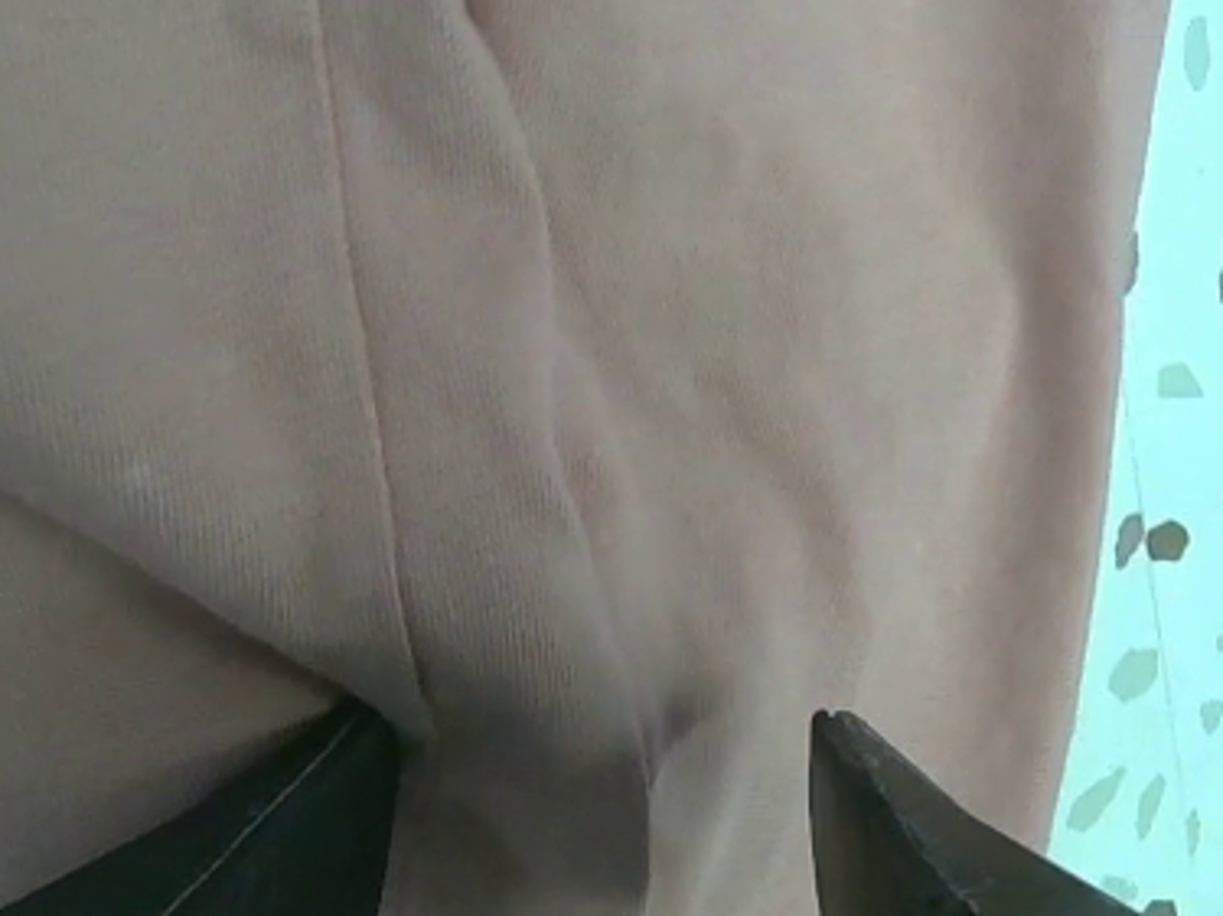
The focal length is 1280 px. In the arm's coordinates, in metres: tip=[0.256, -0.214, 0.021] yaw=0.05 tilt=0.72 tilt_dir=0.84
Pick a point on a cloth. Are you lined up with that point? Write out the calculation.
Cloth: at (458, 229)
Going straight down, the gripper lands at: (568, 707)
Offset right in the picture ≈ -0.008 m
Offset up in the picture ≈ 0.055 m
Picture right, in the arm's axes = (cos(yaw), sin(yaw)) = (cos(0.05), sin(0.05)) = (0.999, 0.050)
Picture up, in the arm's axes = (-sin(yaw), cos(yaw)) = (-0.050, 0.999)
Move = offset right × picture right + offset up × picture up = -0.008 × (0.999, 0.050) + 0.055 × (-0.050, 0.999) = (-0.011, 0.055) m
Target = tip + move = (0.256, -0.214) + (-0.011, 0.055) = (0.245, -0.159) m
Length of the move = √((-0.011)² + 0.055²) = 0.056 m
Lined up (within 0.02 m)? 0.056 ≥ 0.02, so no
